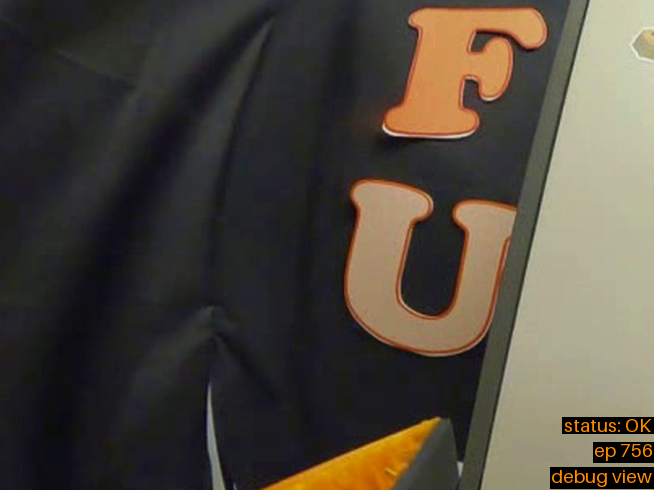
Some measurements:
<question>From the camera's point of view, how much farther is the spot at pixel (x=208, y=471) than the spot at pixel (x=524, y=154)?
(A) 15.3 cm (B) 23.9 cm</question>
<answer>(A) 15.3 cm</answer>
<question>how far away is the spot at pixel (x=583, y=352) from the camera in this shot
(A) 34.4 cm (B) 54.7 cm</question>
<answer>(A) 34.4 cm</answer>
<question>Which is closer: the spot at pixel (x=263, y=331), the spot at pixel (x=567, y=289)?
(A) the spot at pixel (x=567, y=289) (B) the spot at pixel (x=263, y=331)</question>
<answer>(A) the spot at pixel (x=567, y=289)</answer>
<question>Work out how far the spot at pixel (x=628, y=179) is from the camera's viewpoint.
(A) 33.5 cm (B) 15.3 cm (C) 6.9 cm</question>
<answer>(A) 33.5 cm</answer>
